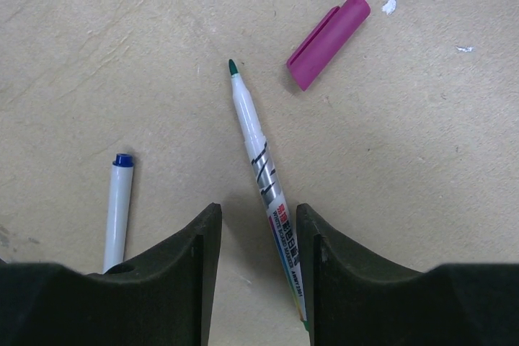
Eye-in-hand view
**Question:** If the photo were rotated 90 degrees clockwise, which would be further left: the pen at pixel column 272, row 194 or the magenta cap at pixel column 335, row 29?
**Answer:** the pen

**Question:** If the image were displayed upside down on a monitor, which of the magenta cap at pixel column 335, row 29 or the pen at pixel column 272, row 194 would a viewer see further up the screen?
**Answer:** the pen

